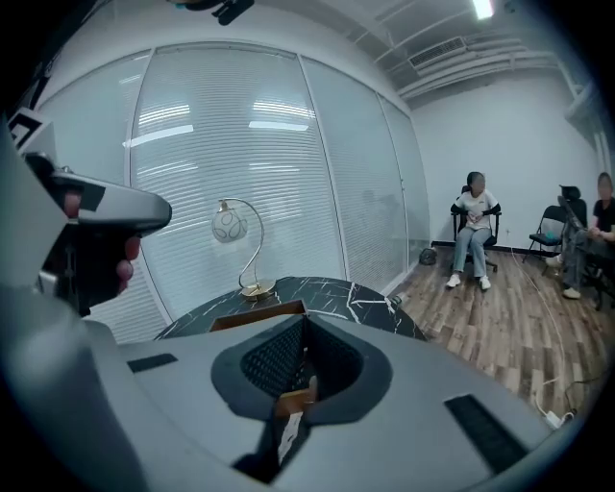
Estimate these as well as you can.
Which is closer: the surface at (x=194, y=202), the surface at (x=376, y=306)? surface at (x=376, y=306)
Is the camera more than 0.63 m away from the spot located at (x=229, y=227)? no
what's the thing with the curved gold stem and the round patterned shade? it's a small table lamp.
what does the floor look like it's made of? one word wood
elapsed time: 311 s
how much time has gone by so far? 311 seconds have gone by.
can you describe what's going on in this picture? it's a wide fisheye view of a room with glass partition walls, with a grey gripper in the foreground reaching over a dark table with white vein-like lines. a lamp with a curved stem stands on the table. off to the right, two people are sitting on chairs near a white wall.
